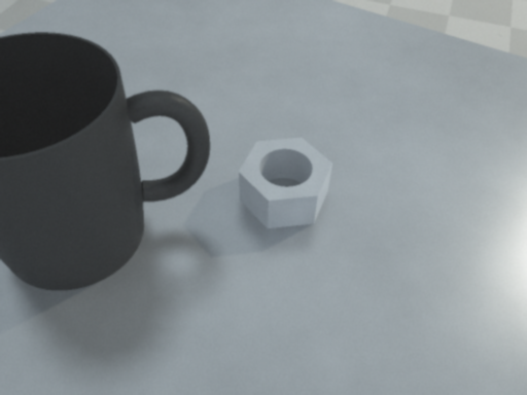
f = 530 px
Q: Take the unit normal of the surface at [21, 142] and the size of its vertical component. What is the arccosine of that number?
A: 87°
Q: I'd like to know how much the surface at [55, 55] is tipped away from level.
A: 90°
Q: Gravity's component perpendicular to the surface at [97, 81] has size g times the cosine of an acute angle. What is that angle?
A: 89°
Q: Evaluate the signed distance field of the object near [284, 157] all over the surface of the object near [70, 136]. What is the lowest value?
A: 1.8 cm
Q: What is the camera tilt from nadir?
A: 41°
